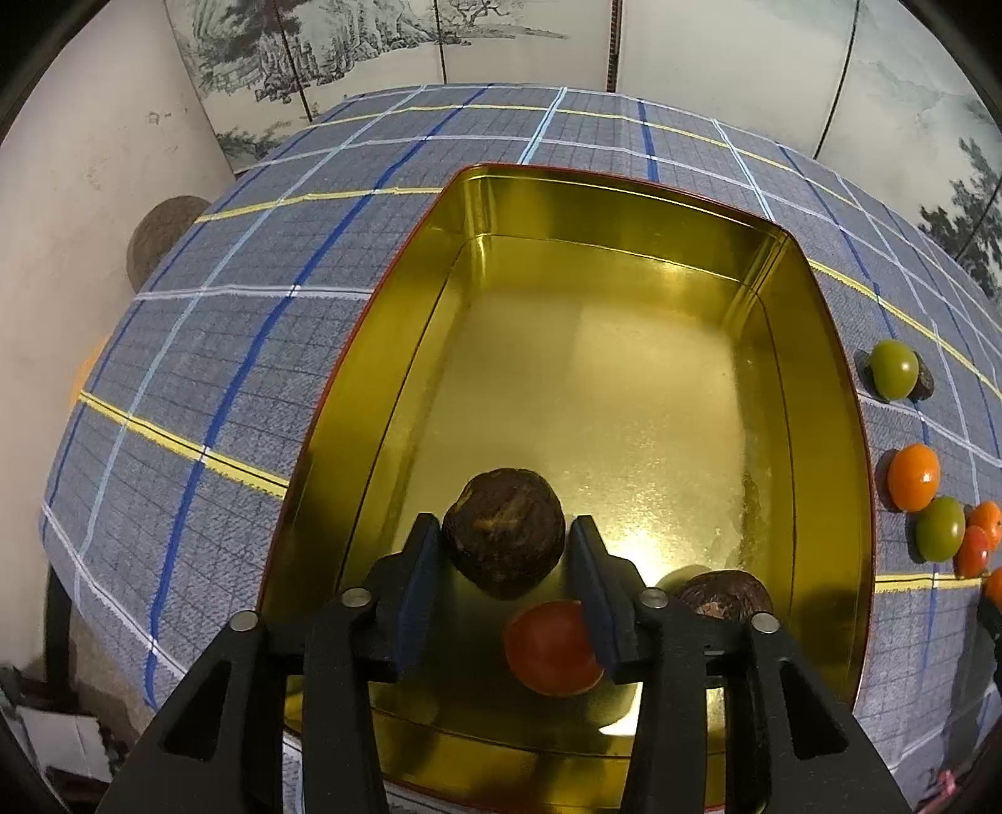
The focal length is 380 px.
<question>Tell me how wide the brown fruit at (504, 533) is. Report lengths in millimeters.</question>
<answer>I'd estimate 37 mm.</answer>
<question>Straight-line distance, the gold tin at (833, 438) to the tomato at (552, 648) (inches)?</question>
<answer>approx 5.0 in</answer>
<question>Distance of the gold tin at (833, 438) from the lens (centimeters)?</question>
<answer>10.6 cm, roughly.</answer>
